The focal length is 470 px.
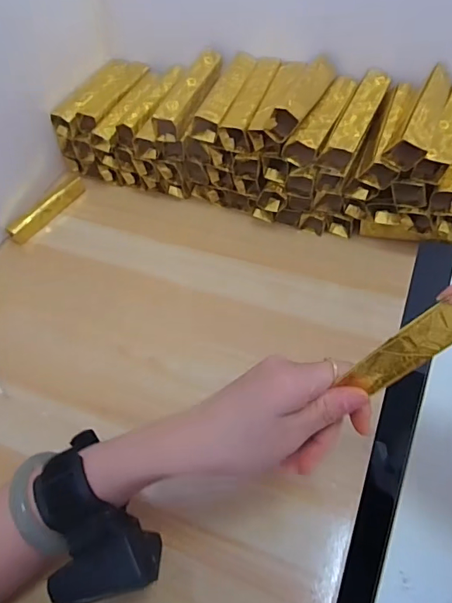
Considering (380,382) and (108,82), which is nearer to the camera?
(380,382)

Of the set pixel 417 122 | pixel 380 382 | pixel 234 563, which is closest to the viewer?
pixel 380 382

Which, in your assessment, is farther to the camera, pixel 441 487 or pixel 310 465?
pixel 441 487

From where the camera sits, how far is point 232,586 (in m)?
0.335

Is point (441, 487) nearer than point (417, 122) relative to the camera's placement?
Yes

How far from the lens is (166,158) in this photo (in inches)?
21.37

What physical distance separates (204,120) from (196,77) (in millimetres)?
76

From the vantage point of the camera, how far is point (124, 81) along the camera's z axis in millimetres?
598

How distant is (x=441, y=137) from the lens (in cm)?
43.9

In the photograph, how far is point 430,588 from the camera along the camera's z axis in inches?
12.74

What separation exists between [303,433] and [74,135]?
476mm

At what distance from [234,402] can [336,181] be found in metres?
0.299

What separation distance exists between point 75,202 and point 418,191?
405 mm

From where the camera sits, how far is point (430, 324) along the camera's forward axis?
0.253 meters

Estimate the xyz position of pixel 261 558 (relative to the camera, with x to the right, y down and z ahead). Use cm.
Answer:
(2.7, 19.1, 34.6)

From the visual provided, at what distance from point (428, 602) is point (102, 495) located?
0.769ft

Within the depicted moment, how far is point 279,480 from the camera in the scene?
0.371 m

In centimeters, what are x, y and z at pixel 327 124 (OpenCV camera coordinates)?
(10.2, -17.8, 47.7)

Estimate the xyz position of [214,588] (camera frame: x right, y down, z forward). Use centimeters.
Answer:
(-0.9, 20.7, 33.5)

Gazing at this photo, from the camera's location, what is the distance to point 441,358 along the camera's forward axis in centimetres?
42.1

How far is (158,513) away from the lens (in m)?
0.353

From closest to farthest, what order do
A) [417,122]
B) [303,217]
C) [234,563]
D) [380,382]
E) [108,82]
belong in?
[380,382]
[234,563]
[417,122]
[303,217]
[108,82]
